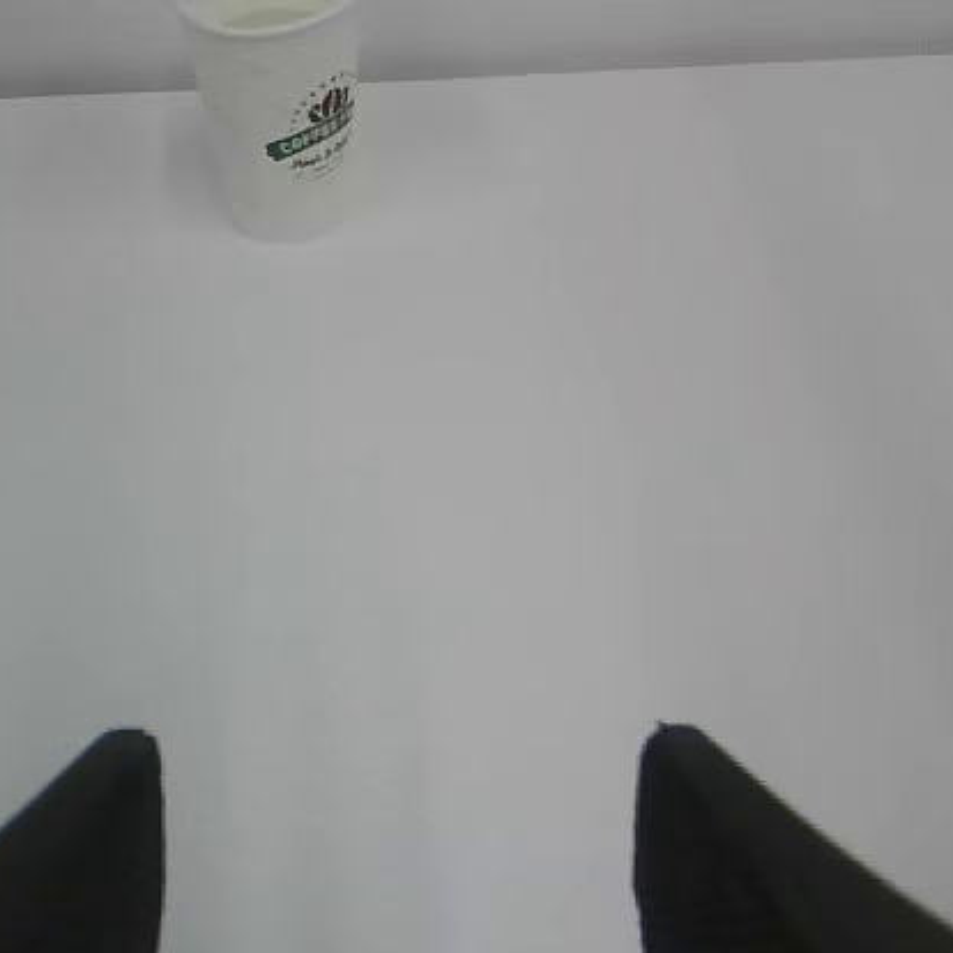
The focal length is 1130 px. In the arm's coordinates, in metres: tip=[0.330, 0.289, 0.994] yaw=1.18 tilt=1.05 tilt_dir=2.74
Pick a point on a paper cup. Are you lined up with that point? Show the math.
Paper cup: at (277, 111)
Where the gripper would land if lowered vertically: below the image
Gap right in the image ~ -0.045 m
Gap up in the image ~ 0.385 m
Image right, in the arm's axes = (cos(yaw), sin(yaw)) = (cos(1.18), sin(1.18)) = (0.381, 0.925)
Image up, in the arm's axes = (-sin(yaw), cos(yaw)) = (-0.925, 0.381)
Move = gap right * image right + gap up * image up = -0.045 * (0.381, 0.925) + 0.385 * (-0.925, 0.381) = (-0.373, 0.105) m
Target = tip + move = (0.330, 0.289) + (-0.373, 0.105) = (-0.043, 0.394) m
Length of the move = sqrt((-0.373)**2 + 0.105**2) = 0.387 m
Lined up (within 0.02 m)? 0.387 >= 0.02, so no
